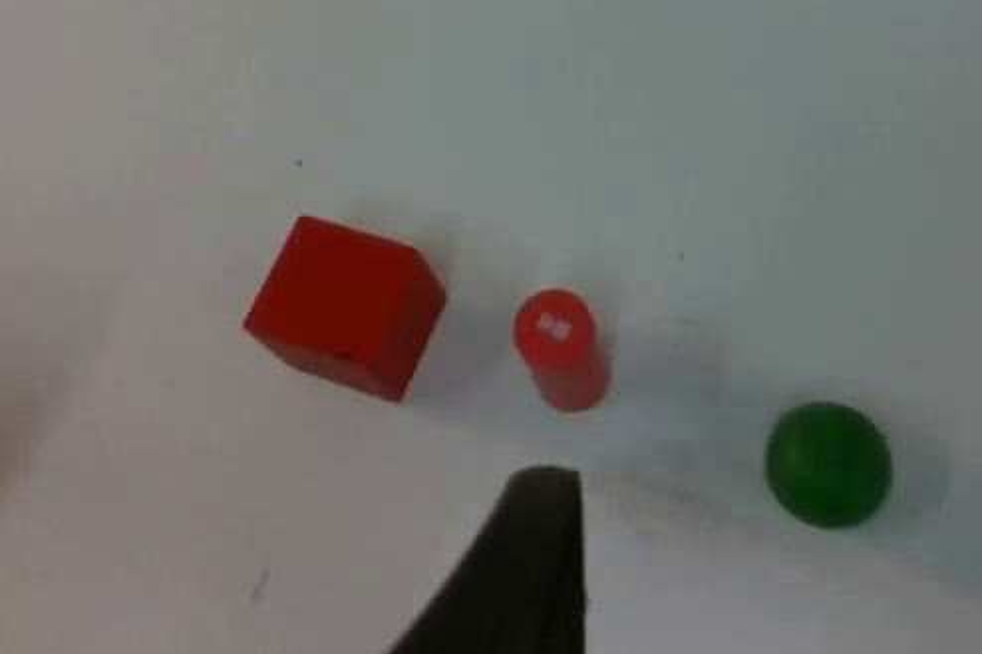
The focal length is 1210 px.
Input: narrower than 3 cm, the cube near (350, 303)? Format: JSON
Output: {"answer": false}
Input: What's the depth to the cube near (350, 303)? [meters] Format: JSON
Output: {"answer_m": 0.440}
